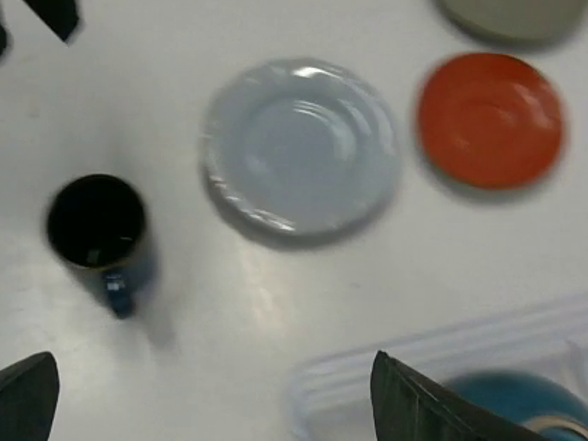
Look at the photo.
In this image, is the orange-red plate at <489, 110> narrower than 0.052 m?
no
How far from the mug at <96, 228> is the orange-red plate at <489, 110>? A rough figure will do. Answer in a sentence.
Going straight from the orange-red plate at <489, 110> to the mug at <96, 228> covers 0.32 m.
